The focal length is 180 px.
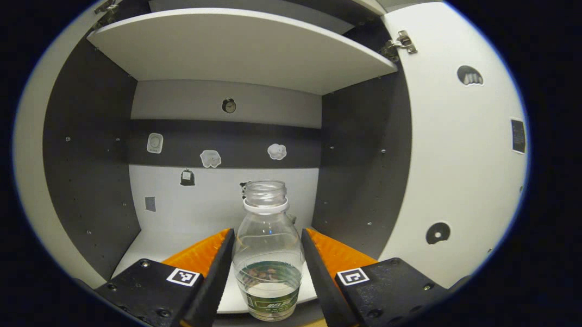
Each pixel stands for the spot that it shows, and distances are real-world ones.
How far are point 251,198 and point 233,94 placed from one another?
32.4 centimetres

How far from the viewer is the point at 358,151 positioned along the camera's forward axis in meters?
0.338

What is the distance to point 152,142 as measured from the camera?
11.43 inches

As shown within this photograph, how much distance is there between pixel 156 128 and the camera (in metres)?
0.290

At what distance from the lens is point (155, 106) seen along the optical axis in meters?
0.279

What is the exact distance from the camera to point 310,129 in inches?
17.11

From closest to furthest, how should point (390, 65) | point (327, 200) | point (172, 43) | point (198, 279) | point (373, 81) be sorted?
point (198, 279)
point (172, 43)
point (390, 65)
point (373, 81)
point (327, 200)

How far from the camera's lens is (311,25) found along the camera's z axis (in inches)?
6.14

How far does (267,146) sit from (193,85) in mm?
240

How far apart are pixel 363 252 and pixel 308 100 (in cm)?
42.5

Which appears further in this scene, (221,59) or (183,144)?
(183,144)

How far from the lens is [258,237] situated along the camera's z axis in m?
0.113

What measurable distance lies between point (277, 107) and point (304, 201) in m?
0.283

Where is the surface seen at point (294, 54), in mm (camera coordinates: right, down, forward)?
(12, -197, 226)

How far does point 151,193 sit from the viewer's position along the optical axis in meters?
0.305

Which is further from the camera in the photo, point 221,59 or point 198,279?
point 221,59

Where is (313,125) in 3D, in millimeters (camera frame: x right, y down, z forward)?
(61, -111, 443)

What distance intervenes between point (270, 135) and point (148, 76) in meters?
0.337

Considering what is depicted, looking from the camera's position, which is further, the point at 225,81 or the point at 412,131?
the point at 225,81

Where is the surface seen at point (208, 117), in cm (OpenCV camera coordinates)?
(-17.9, -11.4, 33.7)

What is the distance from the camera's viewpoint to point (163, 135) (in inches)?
11.78

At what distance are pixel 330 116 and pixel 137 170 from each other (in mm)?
495

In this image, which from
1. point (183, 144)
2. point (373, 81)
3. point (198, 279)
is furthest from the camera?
point (183, 144)
